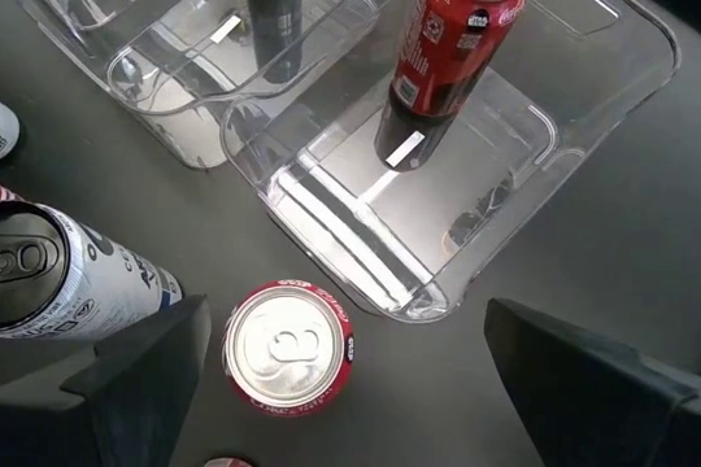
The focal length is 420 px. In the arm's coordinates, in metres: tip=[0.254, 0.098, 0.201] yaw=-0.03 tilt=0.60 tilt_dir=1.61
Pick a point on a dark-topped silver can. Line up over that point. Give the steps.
Dark-topped silver can: pixel (4, 271)
Where the gripper would land: (341, 319)
Gap right in the picture ≈ -0.136 m
Gap up in the picture ≈ 0.017 m
Picture right, in the arm's axes = (cos(yaw), sin(yaw)) = (cos(-0.03), sin(-0.03)) = (1.000, -0.030)
Picture up, in the arm's axes = (-sin(yaw), cos(yaw)) = (0.030, 1.000)
Move = gap right × picture right + gap up × picture up = -0.136 × (1.000, -0.030) + 0.017 × (0.030, 1.000) = (-0.135, 0.021) m
Target = tip + move = (0.254, 0.098) + (-0.135, 0.021) = (0.119, 0.119) m
Length of the move = √((-0.135)² + 0.021²) = 0.137 m
Lined up to begin with (within 0.02 m)? 0.137 ≥ 0.02, so no
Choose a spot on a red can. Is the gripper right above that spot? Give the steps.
Red can: pixel (286, 349)
Where the gripper would land: (341, 319)
Gap right in the picture ≈ -0.026 m
Gap up in the picture ≈ -0.015 m
Picture right, in the arm's axes = (cos(yaw), sin(yaw)) = (cos(-0.03), sin(-0.03)) = (1.000, -0.030)
Picture up, in the arm's axes = (-sin(yaw), cos(yaw)) = (0.030, 1.000)
Move = gap right × picture right + gap up × picture up = -0.026 × (1.000, -0.030) + (-0.015) × (0.030, 1.000) = (-0.026, -0.014) m
Target = tip + move = (0.254, 0.098) + (-0.026, -0.014) = (0.228, 0.084) m
Length of the move = √((-0.026)² + (-0.014)²) = 0.030 m
Lined up (within 0.02 m)? 0.030 ≥ 0.02, so no
